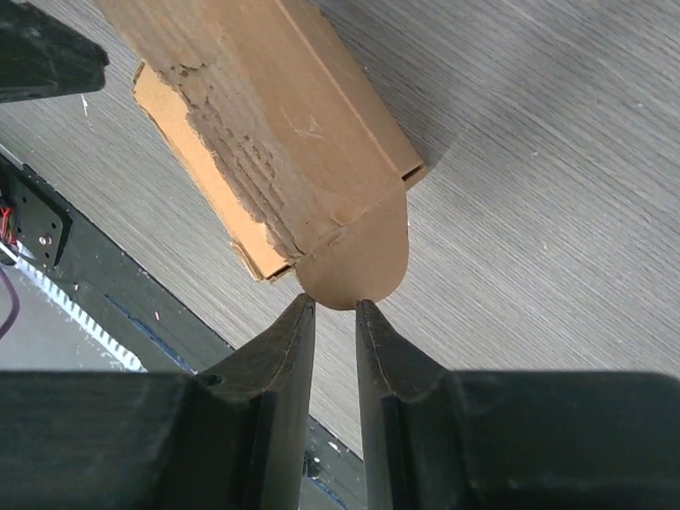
how far sideways is the box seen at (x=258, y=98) from the tool tip
Answer in meters. Count right as positive.
-0.023
